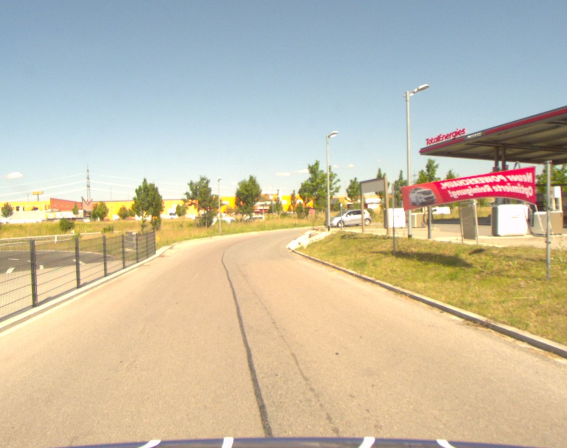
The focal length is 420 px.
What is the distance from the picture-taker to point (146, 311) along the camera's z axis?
26.4ft

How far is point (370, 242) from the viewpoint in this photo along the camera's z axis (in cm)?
1673

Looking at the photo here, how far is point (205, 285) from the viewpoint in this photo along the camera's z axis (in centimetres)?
1137

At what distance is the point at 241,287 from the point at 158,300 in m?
2.39

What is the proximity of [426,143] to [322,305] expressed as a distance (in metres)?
31.0

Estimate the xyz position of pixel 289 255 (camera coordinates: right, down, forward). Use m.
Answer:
(0.09, 1.54, 20.40)

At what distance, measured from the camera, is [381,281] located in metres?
10.8

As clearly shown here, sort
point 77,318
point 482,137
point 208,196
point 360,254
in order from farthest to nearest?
1. point 208,196
2. point 482,137
3. point 360,254
4. point 77,318

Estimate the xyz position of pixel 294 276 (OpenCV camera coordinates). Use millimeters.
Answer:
(227, 1613, 12879)

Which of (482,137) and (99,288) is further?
(482,137)

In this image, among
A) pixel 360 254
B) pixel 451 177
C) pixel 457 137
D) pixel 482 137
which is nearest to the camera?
pixel 360 254

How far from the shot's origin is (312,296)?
9458mm

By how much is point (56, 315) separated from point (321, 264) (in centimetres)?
952

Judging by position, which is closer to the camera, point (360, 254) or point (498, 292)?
point (498, 292)

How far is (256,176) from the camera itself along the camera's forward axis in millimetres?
45797

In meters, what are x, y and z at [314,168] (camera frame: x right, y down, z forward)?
(2.77, -5.67, 43.87)

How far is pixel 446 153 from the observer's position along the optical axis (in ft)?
124

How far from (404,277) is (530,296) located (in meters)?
3.51

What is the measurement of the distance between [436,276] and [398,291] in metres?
1.37

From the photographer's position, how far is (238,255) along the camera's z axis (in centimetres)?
2139

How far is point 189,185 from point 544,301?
138 feet

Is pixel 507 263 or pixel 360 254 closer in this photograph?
pixel 507 263

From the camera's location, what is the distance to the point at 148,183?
36053 millimetres
